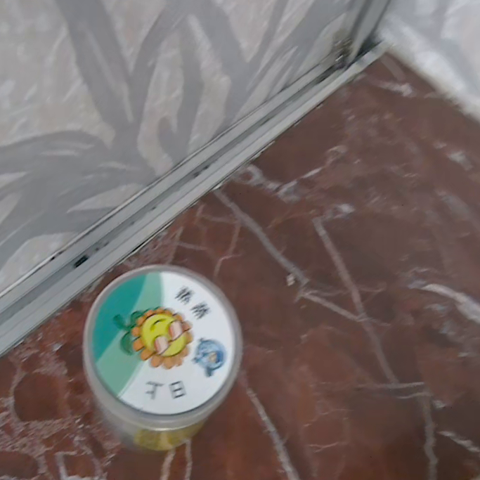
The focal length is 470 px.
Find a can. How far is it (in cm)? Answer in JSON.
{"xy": [161, 329], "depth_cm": 24.7}
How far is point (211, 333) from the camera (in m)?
0.250
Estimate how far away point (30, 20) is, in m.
0.245
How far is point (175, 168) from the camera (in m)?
0.464
